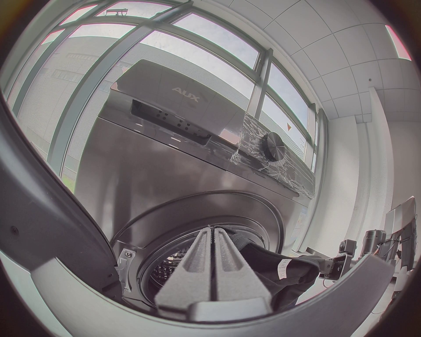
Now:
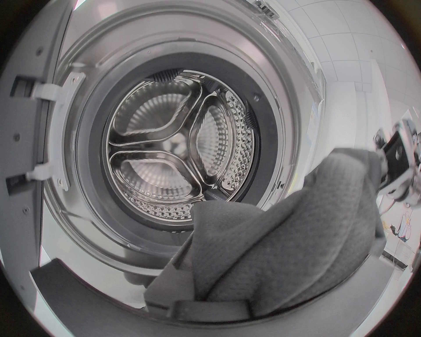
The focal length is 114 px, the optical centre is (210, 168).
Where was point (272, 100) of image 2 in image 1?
[258, 239]
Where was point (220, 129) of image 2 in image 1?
hidden
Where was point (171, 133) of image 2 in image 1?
hidden
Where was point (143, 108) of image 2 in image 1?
hidden
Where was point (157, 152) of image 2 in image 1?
hidden
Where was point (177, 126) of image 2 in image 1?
hidden
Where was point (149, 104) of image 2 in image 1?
hidden
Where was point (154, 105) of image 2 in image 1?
hidden
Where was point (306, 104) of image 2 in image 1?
[294, 217]
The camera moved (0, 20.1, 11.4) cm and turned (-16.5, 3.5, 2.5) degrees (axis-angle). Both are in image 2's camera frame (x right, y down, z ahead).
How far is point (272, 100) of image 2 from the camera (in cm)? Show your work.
Same point in image 1: (258, 239)
Lens distortion: too large to triangulate
Estimated depth: about 15.4 cm
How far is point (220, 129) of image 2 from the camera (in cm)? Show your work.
Same point in image 1: hidden, so can't triangulate
Estimated depth: about 47.0 cm
